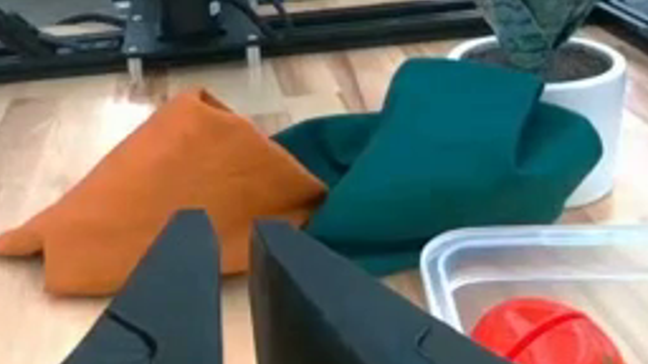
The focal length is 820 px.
Operator: what is distance of the spot at pixel (446, 350) to the camera
Robot: 7.7 centimeters
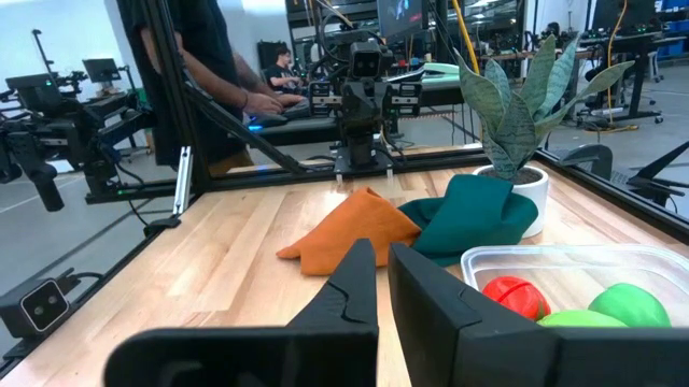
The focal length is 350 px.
Operator: what is distance of the spot at pixel (328, 134) to the camera
Robot: 112.5 centimeters
